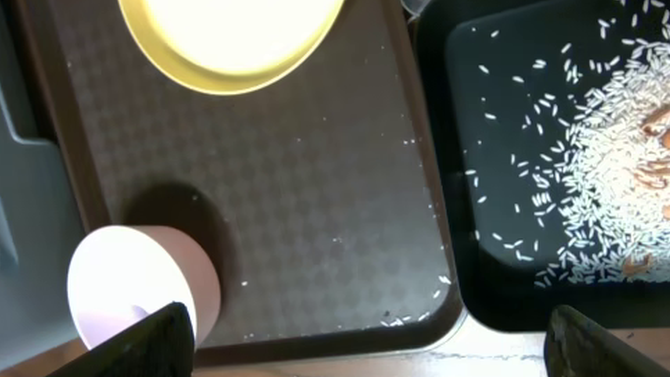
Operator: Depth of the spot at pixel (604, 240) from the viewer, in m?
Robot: roughly 0.248 meters
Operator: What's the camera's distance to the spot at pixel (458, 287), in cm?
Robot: roughly 26.5 centimeters
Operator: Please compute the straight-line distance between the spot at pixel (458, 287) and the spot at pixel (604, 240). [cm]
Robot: roughly 8.7 centimeters
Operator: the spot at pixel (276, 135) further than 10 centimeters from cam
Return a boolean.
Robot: true
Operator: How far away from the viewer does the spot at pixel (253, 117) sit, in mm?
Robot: roughly 325 millimeters
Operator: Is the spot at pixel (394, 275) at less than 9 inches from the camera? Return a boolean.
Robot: false
